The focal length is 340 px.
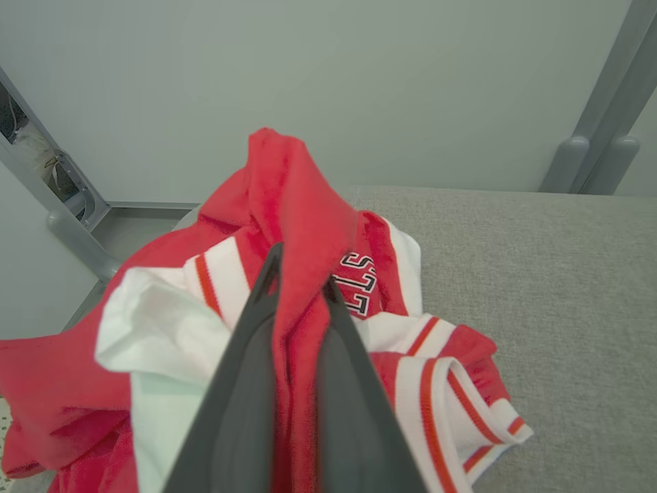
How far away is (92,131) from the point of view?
594 millimetres

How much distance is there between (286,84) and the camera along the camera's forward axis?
494 mm

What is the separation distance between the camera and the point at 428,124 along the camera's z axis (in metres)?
0.520

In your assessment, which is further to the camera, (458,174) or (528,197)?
(458,174)

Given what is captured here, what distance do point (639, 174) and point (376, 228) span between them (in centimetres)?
55.8

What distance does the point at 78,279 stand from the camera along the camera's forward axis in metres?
0.536

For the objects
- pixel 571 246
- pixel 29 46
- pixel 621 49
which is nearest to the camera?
pixel 571 246

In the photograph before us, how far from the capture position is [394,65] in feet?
1.510

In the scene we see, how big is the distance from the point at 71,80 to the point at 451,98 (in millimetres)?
630

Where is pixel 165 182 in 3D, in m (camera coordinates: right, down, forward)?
(-0.353, -0.139, 0.680)

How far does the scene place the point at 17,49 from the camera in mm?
478

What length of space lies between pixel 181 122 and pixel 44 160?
33.6 cm

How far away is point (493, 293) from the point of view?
0.221 metres

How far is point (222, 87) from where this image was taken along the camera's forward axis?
506mm

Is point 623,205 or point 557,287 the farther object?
point 623,205

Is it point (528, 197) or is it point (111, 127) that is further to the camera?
point (111, 127)

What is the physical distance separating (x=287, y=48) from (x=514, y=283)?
0.417m

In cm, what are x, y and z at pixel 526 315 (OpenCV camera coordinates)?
(11.4, 4.0, 20.8)

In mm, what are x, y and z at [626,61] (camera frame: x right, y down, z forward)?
(362, -226, 427)

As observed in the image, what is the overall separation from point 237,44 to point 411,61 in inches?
9.65

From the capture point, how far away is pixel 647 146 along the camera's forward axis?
0.507 metres

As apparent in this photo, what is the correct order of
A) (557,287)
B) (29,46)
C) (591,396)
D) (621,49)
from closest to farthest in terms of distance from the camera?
1. (591,396)
2. (557,287)
3. (621,49)
4. (29,46)

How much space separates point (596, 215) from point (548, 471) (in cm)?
19.1
